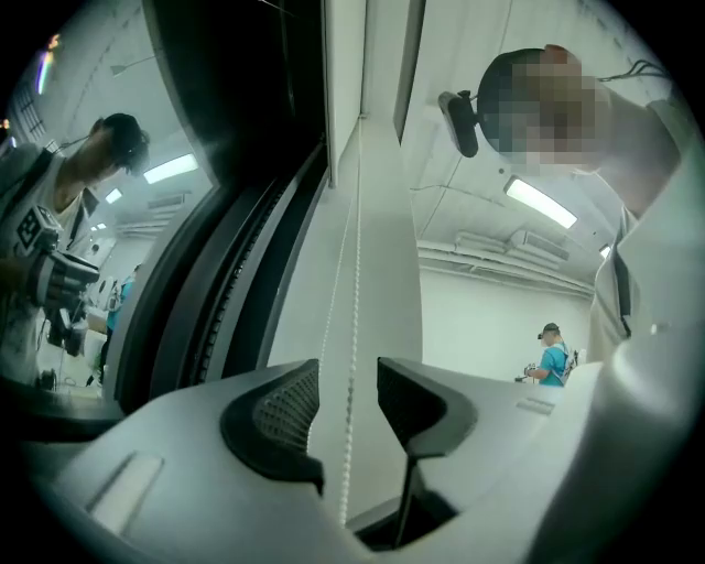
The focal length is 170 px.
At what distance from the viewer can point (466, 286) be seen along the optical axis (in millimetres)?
2158

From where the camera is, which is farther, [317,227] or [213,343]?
[317,227]

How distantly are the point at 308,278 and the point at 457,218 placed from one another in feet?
6.984

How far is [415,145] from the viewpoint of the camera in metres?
1.147

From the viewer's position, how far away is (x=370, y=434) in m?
0.175

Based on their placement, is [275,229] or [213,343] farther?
[275,229]

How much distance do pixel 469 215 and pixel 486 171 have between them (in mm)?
579

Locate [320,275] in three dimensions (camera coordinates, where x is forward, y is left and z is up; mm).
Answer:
(284, 53, 8)

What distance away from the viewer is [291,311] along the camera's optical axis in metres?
0.254

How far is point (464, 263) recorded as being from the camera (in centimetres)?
198.3

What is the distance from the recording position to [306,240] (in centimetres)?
31.6

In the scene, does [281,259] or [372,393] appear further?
[281,259]

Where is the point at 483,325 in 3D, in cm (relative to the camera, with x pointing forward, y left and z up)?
(191.0, -184.2, -62.7)

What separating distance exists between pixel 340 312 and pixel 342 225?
0.185 meters

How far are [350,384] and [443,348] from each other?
81.00 inches

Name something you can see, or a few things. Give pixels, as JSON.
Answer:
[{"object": "bead chain", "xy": [357, 274]}]

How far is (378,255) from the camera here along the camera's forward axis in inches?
12.02

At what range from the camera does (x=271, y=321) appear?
0.220 meters
